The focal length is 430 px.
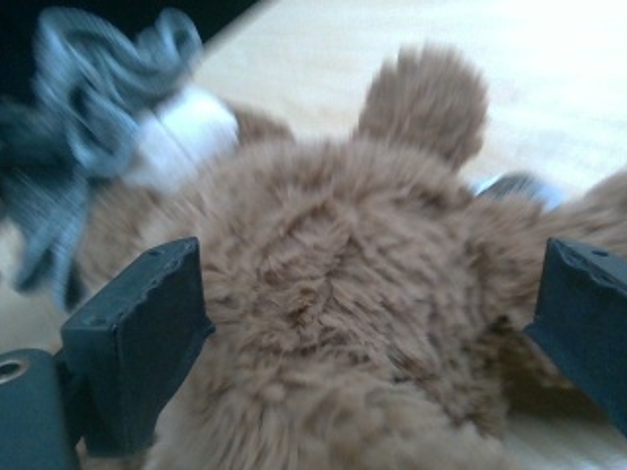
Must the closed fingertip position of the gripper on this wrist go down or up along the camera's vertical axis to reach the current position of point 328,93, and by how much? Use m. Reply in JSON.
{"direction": "up", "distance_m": 0.130}

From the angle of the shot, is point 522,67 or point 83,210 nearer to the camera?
point 83,210

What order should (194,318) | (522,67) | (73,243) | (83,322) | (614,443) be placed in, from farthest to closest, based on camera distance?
(522,67)
(73,243)
(614,443)
(194,318)
(83,322)

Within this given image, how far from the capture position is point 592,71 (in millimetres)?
257

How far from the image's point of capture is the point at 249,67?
1.566ft

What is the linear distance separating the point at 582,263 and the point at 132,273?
0.086 meters

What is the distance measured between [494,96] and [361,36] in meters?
0.185

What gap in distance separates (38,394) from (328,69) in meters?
0.385

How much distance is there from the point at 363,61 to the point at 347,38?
61 mm

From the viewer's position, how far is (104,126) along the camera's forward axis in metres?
0.211

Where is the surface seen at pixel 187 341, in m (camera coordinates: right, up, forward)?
(-0.026, -0.022, 0.090)

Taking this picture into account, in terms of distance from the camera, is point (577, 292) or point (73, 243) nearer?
point (577, 292)

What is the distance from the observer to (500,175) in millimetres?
234

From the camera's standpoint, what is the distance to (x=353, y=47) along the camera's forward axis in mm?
404

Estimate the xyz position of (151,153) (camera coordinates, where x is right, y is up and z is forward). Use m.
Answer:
(-0.079, 0.040, 0.211)

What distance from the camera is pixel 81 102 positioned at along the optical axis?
21.1cm

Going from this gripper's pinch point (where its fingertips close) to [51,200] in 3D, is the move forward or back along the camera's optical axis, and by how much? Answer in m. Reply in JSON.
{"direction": "forward", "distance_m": 0.105}

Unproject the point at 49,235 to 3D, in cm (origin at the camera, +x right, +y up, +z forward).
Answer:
(-12.8, 0.0, 21.3)

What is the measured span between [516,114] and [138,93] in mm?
219

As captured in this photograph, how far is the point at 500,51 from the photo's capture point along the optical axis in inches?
12.12

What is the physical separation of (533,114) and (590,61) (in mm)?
57

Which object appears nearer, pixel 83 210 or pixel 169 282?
pixel 169 282

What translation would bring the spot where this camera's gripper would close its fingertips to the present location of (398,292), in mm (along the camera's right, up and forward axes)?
(9, -9, -1)

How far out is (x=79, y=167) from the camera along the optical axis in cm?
21.4

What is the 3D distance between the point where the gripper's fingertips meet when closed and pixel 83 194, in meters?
0.164

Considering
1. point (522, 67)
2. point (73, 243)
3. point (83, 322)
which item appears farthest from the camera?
point (522, 67)

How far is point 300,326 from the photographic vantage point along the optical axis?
10.0 centimetres
